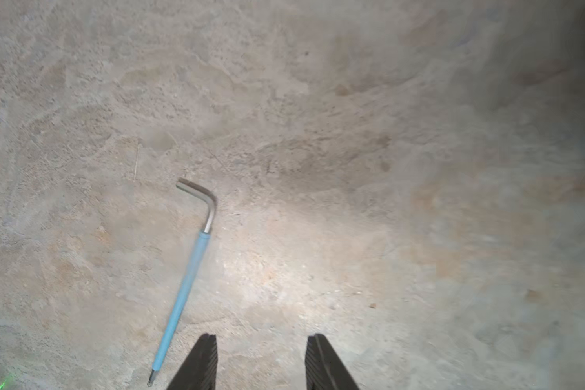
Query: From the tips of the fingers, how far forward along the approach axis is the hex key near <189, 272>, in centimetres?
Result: Approximately 7.1 cm.
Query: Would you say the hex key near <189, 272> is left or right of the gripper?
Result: Left.
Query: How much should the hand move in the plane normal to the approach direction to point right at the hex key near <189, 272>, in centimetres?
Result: Left: 5.0 cm, then down: 3.6 cm.
